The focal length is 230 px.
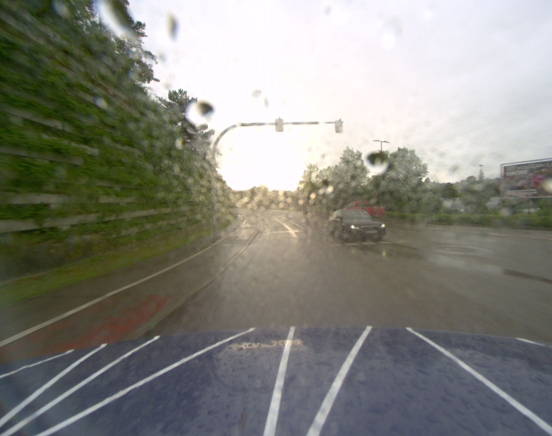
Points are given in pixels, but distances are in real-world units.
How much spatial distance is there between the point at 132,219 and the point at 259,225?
36.9 feet

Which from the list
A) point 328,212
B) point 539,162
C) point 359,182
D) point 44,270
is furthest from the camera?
point 328,212

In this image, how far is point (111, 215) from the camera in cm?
814

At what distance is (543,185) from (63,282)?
2126 centimetres

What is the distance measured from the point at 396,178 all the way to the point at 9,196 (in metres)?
27.0

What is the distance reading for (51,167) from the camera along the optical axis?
6.75 metres

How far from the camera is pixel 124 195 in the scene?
354 inches

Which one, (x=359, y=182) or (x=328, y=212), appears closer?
(x=359, y=182)

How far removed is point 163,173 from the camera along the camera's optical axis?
42.0 feet

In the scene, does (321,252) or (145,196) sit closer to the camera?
(321,252)

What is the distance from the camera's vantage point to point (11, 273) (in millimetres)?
5135

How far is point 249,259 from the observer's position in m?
7.63

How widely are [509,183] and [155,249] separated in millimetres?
19794

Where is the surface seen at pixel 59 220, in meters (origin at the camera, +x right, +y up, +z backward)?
(-5.57, -0.06, -6.35)

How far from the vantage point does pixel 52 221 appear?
6.16 metres

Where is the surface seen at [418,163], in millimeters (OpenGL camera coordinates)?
(14865, 5675, -22266)

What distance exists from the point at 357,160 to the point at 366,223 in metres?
25.2

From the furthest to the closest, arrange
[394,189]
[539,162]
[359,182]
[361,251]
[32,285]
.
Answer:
[359,182] > [394,189] > [539,162] > [361,251] > [32,285]

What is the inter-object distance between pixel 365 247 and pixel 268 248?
399 centimetres

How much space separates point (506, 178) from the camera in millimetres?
12930

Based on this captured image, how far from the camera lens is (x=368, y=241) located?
403 inches

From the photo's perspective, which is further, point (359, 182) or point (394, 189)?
point (359, 182)

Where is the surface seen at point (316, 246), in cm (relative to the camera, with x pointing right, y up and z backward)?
(175, -121, -951)
